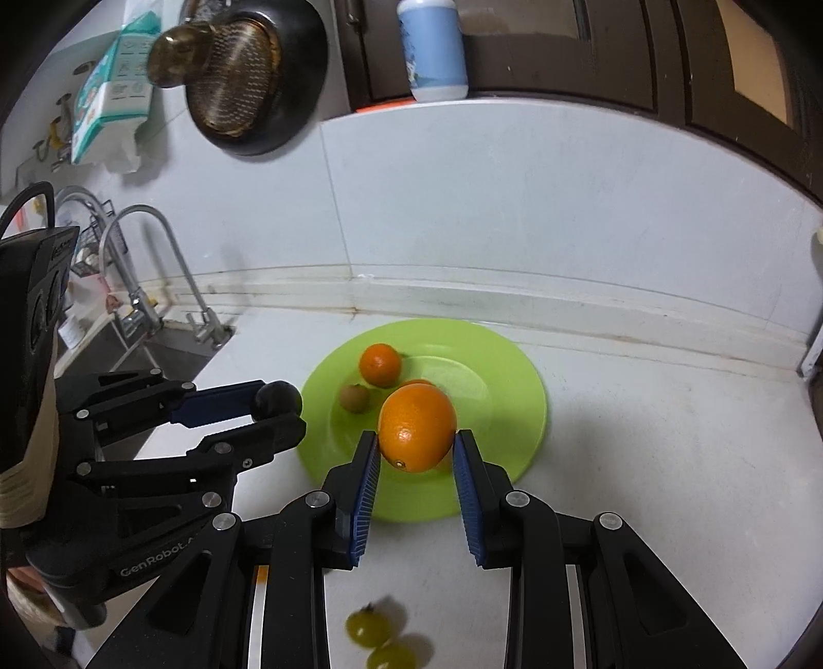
the large orange @ (x=418, y=419) width across (m) = 0.028
closer to camera (the green plate vs the large orange @ (x=418, y=419)) = large orange
